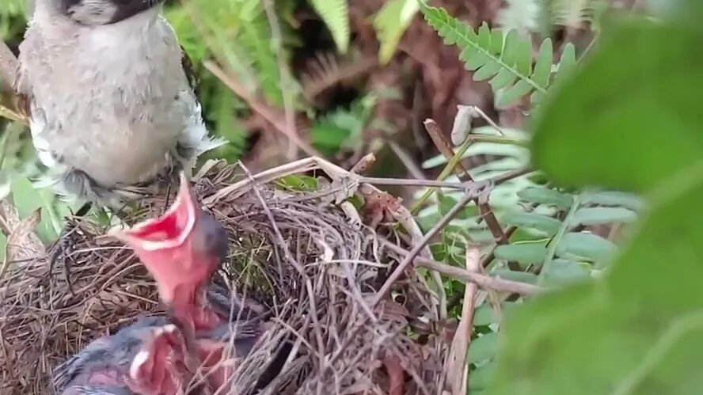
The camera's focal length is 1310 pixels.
Input: Camera distance of the nestling chick at (190, 284)?
(1) 300 mm
(2) 176 mm
Output: 1
